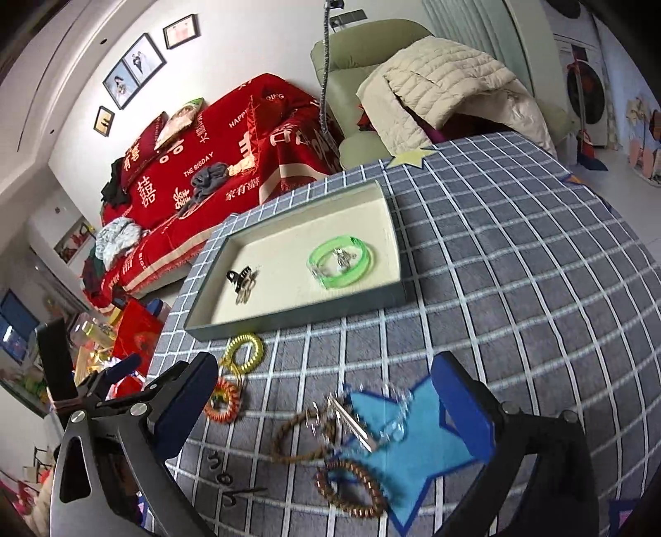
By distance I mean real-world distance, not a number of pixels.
distance point <246, 157> to point <142, 271> ... 4 feet.
point <246, 157> depth value ... 5 feet.
point <232, 131> distance to camera ... 5 feet.
distant one of point <250, 444>, point <336, 107> ... Point <336, 107>.
camera depth of point <142, 271> ... 5 feet.
point <353, 241>/point <143, 257> closer to camera ... Point <353, 241>.
